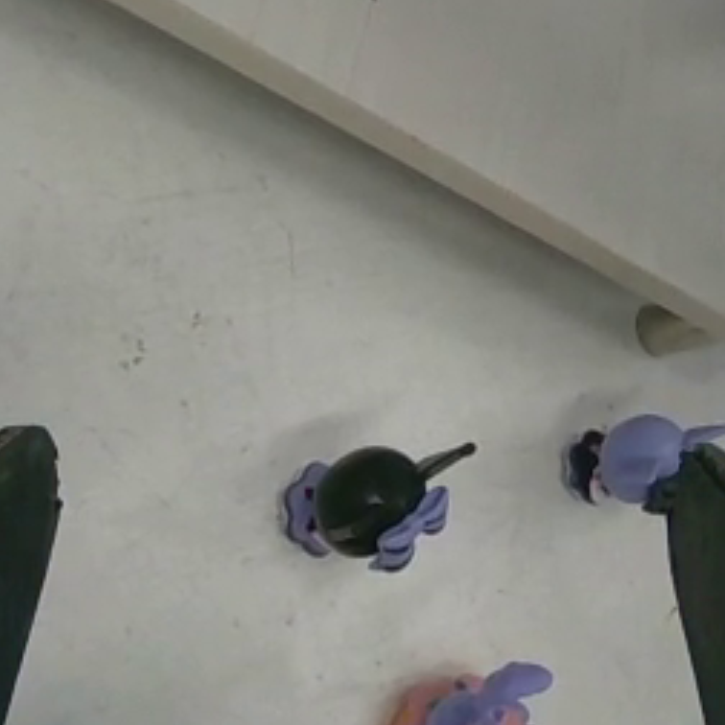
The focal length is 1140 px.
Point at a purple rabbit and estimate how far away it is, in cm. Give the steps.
Pixel: (628, 461)
Edges: (648, 505), (653, 416)
Apparent span = √((653 − 648)² + (505 − 416)²) = 89 px
Physical span ≈ 3.4 cm
Distance from the camera = focal length × physical span / apparent span = 1140 × 3.4 / 89 = 43.6 cm
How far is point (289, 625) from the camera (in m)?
0.376
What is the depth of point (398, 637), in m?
0.400
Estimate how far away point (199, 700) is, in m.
0.353
